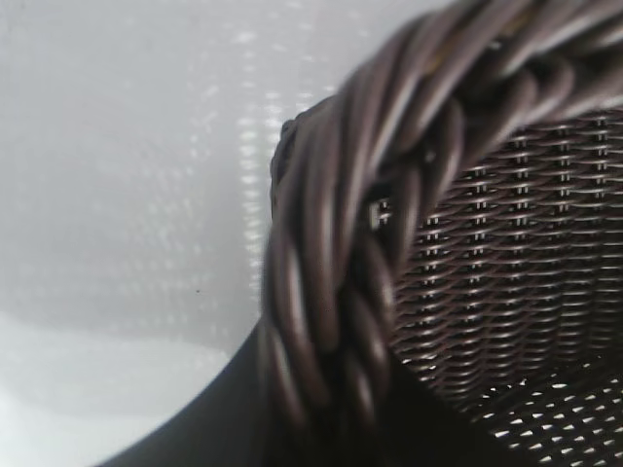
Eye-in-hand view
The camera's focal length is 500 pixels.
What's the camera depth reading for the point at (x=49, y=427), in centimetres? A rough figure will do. Maybe 20 centimetres.
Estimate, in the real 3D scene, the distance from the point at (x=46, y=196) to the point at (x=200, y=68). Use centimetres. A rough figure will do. 7 centimetres
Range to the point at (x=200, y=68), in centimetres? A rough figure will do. Roughly 19 centimetres from the viewpoint.
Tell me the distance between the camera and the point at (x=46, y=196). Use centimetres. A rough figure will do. Close to 18 centimetres.
